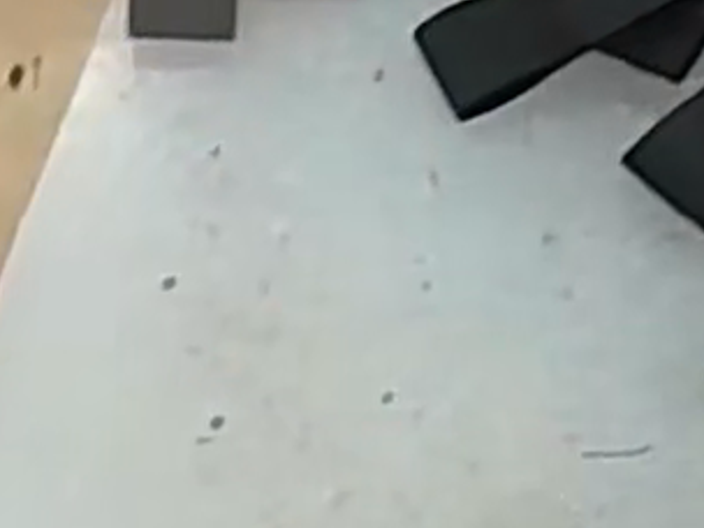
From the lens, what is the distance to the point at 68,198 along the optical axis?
1.125 ft

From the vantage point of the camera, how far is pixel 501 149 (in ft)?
1.141

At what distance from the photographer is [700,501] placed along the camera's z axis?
1.021 ft

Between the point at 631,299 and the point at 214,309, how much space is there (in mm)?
88

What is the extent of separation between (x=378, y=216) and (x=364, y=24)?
0.050 meters

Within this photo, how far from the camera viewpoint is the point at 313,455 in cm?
31.5

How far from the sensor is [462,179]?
34.5cm

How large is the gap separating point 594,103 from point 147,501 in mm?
133

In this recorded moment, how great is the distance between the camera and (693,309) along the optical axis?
0.330 metres

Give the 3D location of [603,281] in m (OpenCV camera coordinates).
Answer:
(0.053, 0.004, 0.334)

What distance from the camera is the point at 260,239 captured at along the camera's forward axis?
0.337 meters

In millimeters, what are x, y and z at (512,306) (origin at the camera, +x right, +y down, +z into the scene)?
(34, 9, 331)

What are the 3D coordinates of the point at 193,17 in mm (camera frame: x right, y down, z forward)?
(-37, -58, 360)

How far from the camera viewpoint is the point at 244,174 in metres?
0.346

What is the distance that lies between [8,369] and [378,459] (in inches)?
3.14

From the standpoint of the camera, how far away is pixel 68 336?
0.326m
